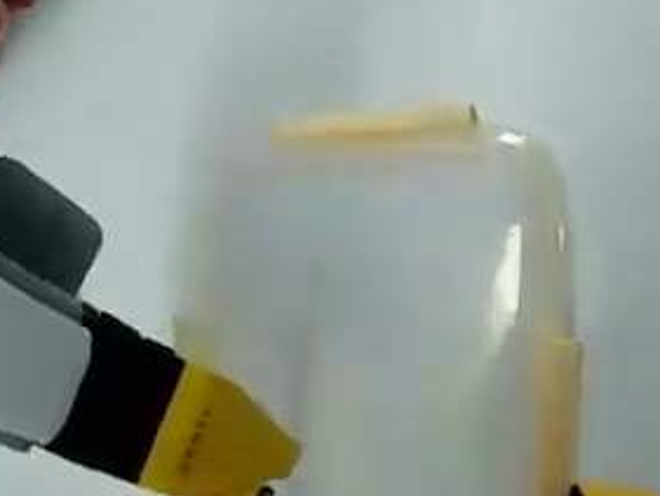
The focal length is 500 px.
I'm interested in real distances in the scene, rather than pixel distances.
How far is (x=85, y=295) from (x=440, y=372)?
219mm

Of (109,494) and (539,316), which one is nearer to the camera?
(539,316)

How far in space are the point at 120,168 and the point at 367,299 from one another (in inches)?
7.34

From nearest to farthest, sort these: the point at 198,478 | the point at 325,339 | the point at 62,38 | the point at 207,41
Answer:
1. the point at 198,478
2. the point at 325,339
3. the point at 207,41
4. the point at 62,38

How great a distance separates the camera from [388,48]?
0.224 meters

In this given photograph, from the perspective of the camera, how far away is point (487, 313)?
0.173 metres

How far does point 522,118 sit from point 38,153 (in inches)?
13.77

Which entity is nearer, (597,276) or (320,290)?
(597,276)

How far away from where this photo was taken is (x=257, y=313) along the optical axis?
0.222 m

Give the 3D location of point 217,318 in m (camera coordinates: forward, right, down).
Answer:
(0.232, -0.054, 0.033)

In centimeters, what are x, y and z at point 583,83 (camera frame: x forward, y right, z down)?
(18.2, 10.4, -7.1)

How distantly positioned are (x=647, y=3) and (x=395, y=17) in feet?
0.401

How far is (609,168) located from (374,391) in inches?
5.00

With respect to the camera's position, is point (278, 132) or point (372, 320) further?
point (278, 132)

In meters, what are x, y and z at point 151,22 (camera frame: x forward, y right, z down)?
(0.311, -0.133, -0.155)

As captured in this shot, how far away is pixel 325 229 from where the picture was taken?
0.690ft

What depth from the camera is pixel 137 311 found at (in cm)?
25.8

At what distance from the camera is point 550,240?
0.175 meters

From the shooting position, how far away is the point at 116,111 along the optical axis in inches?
11.93

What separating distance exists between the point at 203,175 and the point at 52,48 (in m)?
0.269

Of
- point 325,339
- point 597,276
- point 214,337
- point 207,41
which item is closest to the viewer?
point 597,276

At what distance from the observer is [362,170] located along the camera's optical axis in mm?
209

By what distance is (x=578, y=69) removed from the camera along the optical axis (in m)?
0.184
